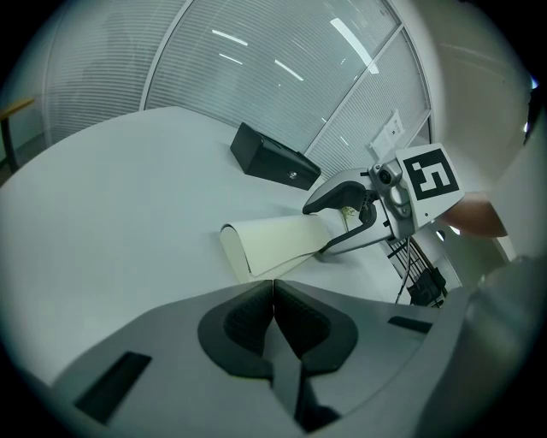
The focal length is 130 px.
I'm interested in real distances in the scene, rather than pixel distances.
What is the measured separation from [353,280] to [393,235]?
123mm

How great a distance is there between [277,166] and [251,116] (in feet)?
2.114

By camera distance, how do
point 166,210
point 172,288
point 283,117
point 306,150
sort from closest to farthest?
1. point 172,288
2. point 166,210
3. point 283,117
4. point 306,150

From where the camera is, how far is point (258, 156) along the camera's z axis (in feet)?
0.819

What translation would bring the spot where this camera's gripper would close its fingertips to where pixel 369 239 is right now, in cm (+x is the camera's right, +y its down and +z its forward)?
(11.2, -2.7, 3.0)

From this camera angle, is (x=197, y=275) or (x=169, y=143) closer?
(x=197, y=275)

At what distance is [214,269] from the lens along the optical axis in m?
0.106

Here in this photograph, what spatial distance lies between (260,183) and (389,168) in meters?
0.231

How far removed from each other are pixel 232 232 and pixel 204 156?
20.7cm

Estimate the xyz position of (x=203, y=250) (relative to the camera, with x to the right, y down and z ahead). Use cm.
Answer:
(-6.7, 3.0, 11.3)

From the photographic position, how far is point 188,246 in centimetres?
10.6

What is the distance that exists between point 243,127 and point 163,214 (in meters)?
0.289

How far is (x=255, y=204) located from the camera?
21.1cm

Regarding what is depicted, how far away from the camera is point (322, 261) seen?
19.7cm

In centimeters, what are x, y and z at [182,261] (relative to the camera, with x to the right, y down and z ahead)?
(-7.8, 3.6, 9.4)

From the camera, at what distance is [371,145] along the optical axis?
1.016 meters

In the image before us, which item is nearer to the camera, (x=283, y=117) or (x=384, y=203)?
(x=384, y=203)

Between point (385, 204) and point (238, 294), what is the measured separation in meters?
0.192

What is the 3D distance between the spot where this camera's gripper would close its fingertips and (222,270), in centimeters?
5.5

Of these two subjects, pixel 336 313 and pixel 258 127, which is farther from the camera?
pixel 258 127

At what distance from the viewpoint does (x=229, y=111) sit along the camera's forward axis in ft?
1.996

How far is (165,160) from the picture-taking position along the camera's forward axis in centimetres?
16.3

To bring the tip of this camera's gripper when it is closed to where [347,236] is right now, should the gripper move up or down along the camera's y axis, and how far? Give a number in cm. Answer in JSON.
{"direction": "up", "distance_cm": 3.0}

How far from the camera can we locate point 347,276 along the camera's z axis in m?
0.206

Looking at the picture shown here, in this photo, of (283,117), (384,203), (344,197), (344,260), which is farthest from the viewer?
(283,117)

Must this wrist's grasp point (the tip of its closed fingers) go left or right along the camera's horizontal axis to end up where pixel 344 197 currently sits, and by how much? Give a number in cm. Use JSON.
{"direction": "right", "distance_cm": 11.1}

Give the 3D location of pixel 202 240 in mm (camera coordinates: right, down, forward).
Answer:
(-71, 22, 118)
